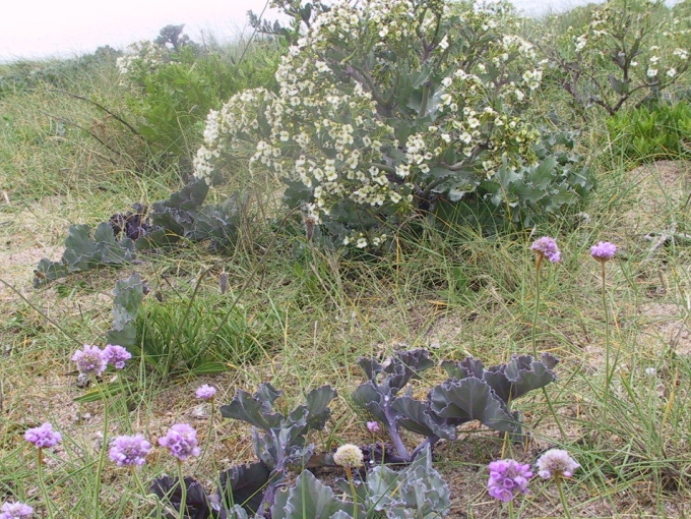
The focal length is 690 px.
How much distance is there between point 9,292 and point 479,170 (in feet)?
7.21

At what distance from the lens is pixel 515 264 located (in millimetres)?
2824

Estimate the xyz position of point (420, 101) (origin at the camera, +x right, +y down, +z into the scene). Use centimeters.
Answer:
(33, -71, 310)

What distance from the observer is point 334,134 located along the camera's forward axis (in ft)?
9.02

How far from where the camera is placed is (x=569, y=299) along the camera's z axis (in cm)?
264

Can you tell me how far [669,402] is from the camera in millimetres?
1810

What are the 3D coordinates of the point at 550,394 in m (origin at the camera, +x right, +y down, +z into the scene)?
(0.61, 0.40, 2.08)

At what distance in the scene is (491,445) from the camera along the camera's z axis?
1937 mm

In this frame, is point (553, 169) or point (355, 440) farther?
point (553, 169)

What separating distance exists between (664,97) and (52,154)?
13.8 ft

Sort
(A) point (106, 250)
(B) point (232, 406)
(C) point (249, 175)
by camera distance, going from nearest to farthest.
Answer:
1. (B) point (232, 406)
2. (A) point (106, 250)
3. (C) point (249, 175)

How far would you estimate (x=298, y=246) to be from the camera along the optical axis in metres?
3.10

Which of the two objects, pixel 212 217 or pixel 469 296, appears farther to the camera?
pixel 212 217

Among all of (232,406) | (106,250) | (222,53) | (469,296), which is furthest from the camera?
(222,53)

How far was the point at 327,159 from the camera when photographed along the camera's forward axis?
9.34 feet

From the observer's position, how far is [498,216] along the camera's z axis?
10.3 feet

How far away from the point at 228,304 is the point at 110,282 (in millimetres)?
757

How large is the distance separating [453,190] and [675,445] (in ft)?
5.01

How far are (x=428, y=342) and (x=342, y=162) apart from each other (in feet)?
2.78

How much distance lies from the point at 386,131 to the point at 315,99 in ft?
1.06

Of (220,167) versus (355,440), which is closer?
(355,440)

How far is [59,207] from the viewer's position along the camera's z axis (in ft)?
13.7

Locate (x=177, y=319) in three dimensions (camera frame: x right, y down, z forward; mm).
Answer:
(-606, 214, 2486)
